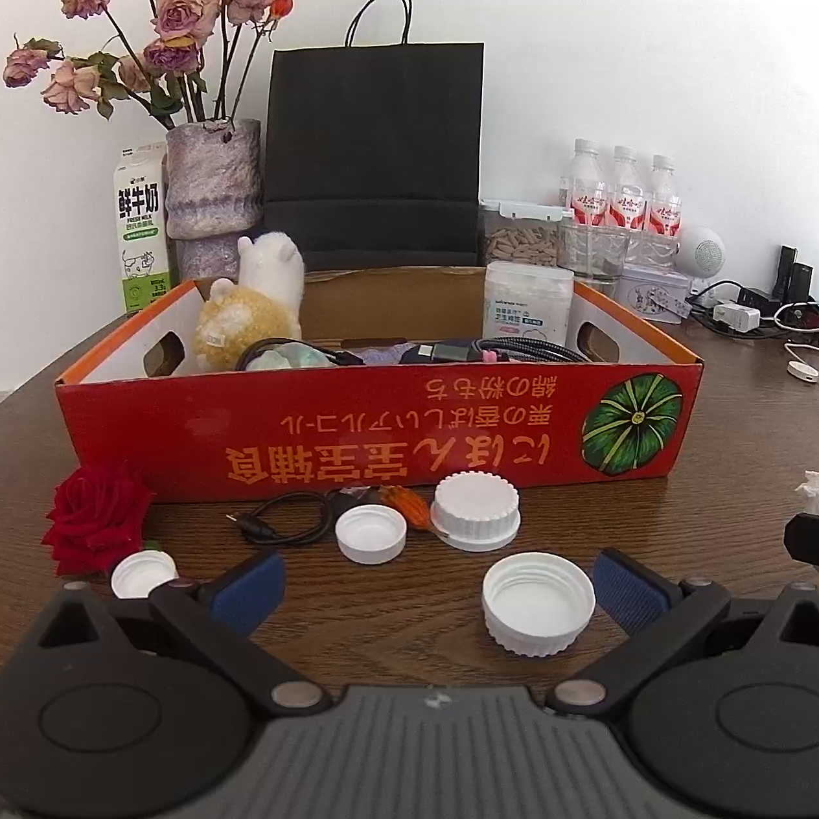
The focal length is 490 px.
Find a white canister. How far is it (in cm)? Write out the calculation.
Position in the image: (525, 299)
Opposite edges: (485, 299), (569, 306)
Apparent span = √((569 − 485)² + (306 − 299)²) = 84 px
Physical span ≈ 6.3 cm
Depth = focal length × physical span / apparent span = 490 × 6.3 / 84 = 36.8 cm
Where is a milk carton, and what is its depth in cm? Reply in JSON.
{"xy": [146, 270], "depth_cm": 53.2}
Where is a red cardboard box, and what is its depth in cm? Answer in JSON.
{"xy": [229, 434], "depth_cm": 20.1}
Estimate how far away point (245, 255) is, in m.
0.323
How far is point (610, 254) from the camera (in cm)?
51.3
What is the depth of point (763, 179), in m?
0.586
